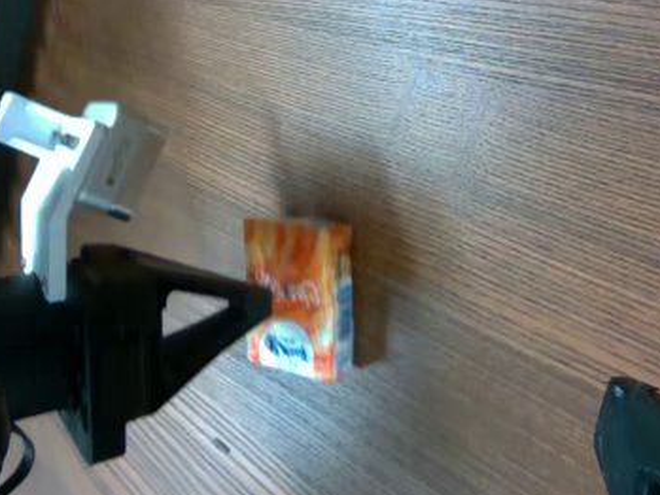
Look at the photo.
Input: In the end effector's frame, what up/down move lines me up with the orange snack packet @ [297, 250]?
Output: Down 7.7 cm.
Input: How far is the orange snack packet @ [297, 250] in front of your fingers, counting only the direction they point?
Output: 17.5 cm.
